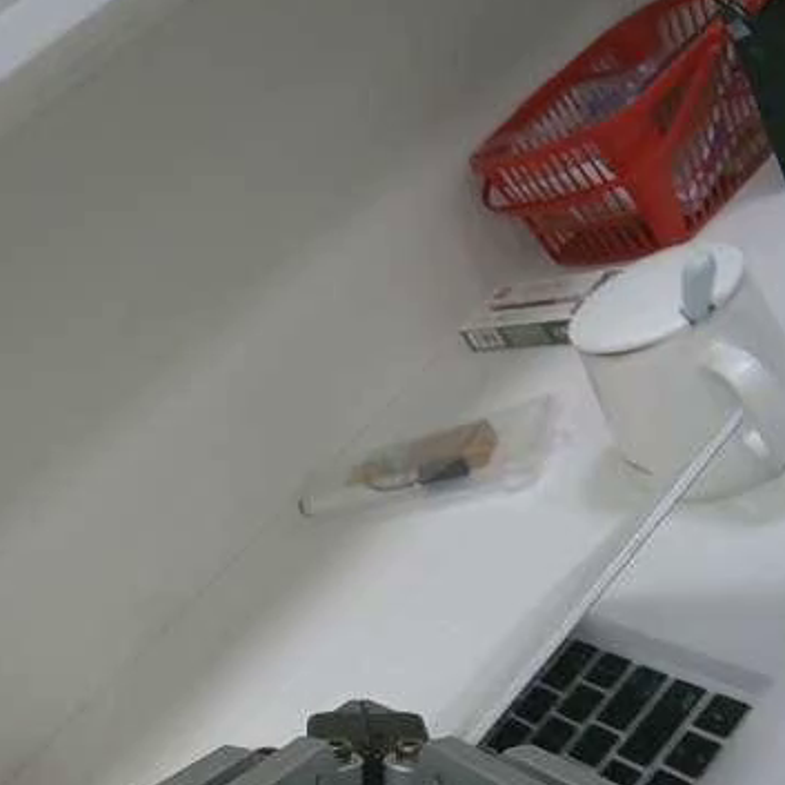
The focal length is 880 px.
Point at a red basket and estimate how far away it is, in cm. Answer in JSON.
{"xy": [614, 181], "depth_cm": 60.7}
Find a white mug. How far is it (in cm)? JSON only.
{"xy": [679, 341], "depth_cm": 37.9}
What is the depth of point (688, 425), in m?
0.40
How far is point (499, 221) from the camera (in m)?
0.76
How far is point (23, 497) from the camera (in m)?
0.60
